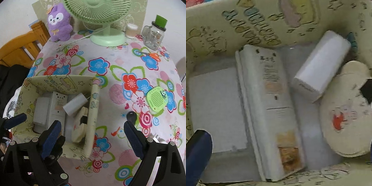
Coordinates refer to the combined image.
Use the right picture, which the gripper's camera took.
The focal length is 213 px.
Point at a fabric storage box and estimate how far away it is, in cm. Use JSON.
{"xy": [253, 6], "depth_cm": 15.5}
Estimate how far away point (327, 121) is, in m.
0.196
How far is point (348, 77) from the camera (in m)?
0.177
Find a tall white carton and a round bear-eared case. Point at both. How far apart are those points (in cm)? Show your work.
Tall white carton: pixel (269, 105), depth ~ 18.3 cm
Round bear-eared case: pixel (346, 112), depth ~ 17.6 cm
Difference across the image ~ 6.6 cm
Depth difference = 18.3 - 17.6 = 0.7 cm
Total distance = sqrt(difference across the image**2 + depth difference**2) = sqrt(6.6**2 + 0.7**2) = 6.6 cm
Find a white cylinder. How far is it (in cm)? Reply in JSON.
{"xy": [322, 70], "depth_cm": 17.7}
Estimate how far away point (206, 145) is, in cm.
10.5
